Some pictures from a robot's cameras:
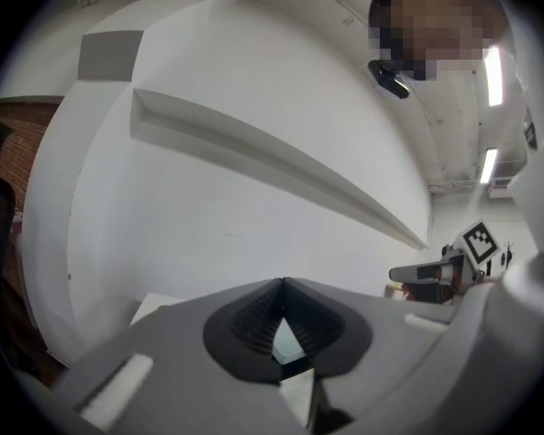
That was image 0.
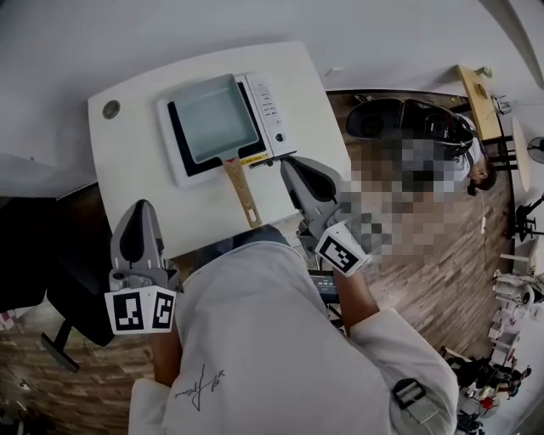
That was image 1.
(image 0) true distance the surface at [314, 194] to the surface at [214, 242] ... 604 millimeters
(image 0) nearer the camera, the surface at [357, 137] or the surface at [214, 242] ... The surface at [214, 242]
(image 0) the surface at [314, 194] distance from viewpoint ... 801 millimeters
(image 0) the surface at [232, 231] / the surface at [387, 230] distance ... 1621 millimeters
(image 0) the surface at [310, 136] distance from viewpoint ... 580 millimeters
